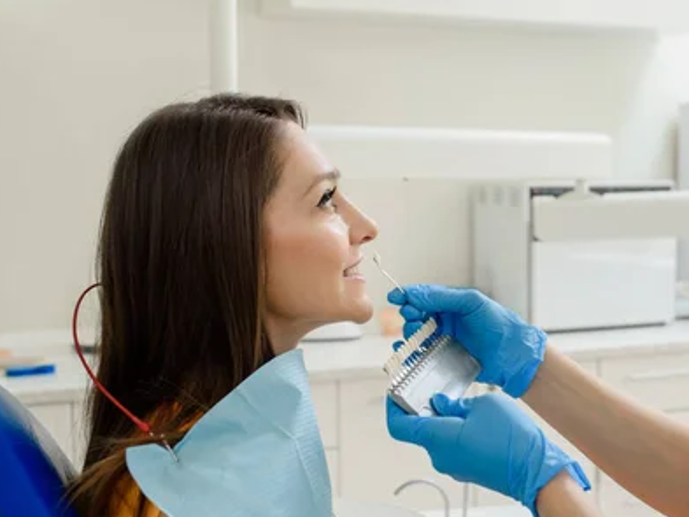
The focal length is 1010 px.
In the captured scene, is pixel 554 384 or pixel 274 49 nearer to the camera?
pixel 554 384

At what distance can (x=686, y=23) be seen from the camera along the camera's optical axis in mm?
2835

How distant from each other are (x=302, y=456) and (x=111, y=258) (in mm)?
359

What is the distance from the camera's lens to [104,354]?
124 cm

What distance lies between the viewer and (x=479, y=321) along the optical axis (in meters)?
1.46

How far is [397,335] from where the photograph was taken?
2.77 m

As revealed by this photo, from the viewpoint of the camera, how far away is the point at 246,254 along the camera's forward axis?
3.85 feet

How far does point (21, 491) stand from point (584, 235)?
1106 millimetres

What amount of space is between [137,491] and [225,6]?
116cm

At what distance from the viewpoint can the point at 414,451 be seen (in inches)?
93.3

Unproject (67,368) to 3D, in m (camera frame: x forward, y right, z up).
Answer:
(2.29, -0.61, -0.25)

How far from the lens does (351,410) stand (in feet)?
7.62

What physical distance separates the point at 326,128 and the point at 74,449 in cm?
95

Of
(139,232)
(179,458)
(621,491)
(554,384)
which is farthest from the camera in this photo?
(621,491)

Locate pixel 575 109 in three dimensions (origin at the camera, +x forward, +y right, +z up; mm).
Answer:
(3076, 711, 459)

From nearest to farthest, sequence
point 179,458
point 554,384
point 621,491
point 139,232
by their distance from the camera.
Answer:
point 179,458 → point 139,232 → point 554,384 → point 621,491

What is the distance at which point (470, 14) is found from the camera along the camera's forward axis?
2.61m

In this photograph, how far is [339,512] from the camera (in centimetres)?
151

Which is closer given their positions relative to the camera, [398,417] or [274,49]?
[398,417]

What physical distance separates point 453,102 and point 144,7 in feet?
2.94

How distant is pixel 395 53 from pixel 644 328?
41.2 inches

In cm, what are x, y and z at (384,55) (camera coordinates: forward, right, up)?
(285, 11, 57)

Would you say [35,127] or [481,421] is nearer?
[481,421]
